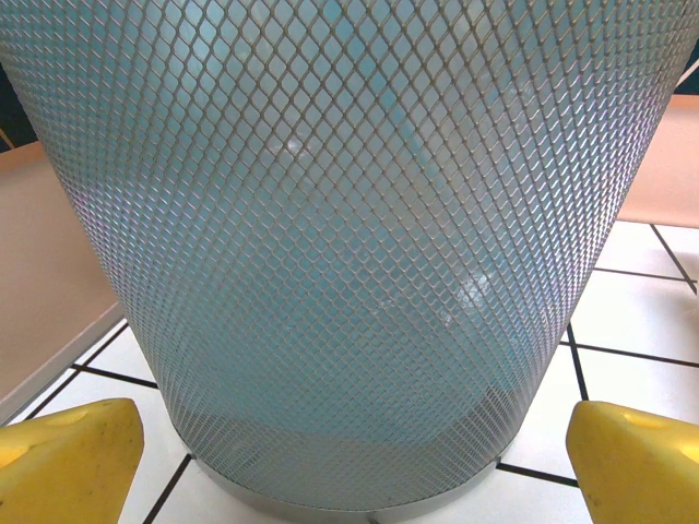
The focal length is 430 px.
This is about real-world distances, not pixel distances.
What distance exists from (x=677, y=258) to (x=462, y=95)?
15.38 inches

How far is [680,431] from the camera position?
0.074 metres

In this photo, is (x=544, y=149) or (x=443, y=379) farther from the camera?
(x=443, y=379)

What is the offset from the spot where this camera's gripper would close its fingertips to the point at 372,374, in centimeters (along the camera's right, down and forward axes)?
(0.6, -0.2, 3.1)

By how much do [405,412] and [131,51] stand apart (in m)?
0.121

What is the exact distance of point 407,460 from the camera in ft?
0.521

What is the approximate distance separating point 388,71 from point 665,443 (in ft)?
0.254

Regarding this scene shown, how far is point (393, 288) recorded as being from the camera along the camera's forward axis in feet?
0.334

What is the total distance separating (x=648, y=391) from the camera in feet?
0.812

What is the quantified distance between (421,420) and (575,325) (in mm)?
202

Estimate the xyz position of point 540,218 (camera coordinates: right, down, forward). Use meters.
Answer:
(0.045, -0.011, 0.100)

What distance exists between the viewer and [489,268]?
0.340 ft

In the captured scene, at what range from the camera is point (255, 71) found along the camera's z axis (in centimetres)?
7.6

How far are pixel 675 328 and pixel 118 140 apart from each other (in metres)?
0.346

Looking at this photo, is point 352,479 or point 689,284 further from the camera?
point 689,284

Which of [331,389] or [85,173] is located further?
[331,389]

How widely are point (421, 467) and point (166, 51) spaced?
157mm

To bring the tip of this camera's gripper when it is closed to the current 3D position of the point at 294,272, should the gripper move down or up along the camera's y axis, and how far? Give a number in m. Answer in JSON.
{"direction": "up", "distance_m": 0.032}

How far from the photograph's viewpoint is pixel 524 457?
0.701 ft

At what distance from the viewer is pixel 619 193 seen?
0.116 m

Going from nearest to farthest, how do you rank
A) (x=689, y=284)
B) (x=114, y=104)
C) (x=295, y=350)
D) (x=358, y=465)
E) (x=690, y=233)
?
(x=114, y=104) → (x=295, y=350) → (x=358, y=465) → (x=689, y=284) → (x=690, y=233)

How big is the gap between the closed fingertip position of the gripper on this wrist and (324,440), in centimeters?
6.1

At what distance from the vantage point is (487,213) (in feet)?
0.304

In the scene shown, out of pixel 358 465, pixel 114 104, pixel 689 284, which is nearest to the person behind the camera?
pixel 114 104

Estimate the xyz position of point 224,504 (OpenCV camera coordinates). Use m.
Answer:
(-0.056, 0.110, 0.196)

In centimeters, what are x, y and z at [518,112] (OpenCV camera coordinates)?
(3.3, -2.9, 8.2)

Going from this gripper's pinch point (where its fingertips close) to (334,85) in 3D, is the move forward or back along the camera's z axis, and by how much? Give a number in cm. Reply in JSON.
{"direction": "back", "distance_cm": 1.8}
